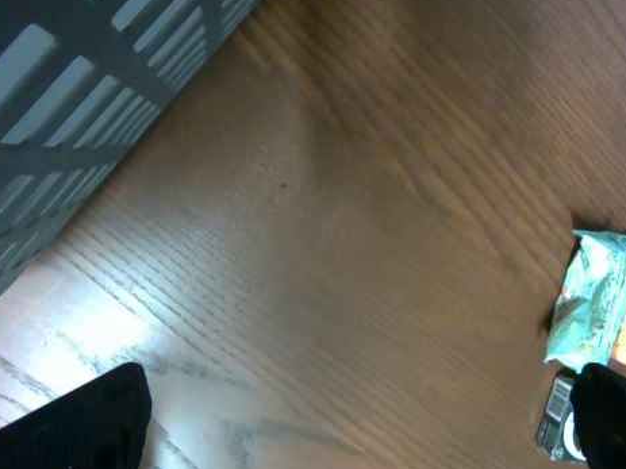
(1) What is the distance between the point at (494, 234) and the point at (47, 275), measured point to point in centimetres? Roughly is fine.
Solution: Just about 31 centimeters.
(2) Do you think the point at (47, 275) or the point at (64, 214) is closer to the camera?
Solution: Pretty sure it's the point at (64, 214).
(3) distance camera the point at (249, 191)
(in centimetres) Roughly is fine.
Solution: Depth: 30 centimeters.
